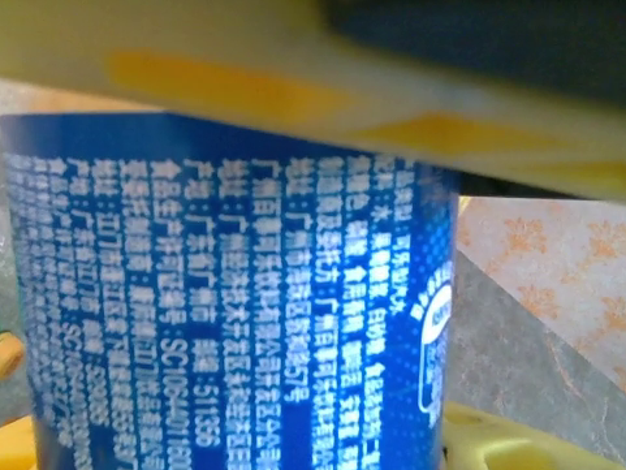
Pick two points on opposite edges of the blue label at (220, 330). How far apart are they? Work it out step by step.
Actual span ≈ 4.9 cm
Edge pixels: (25, 330), (445, 330)
Apparent span = 445 − 25 = 420 px
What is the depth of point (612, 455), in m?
0.499
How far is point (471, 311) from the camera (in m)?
0.572
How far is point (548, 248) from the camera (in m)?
0.629
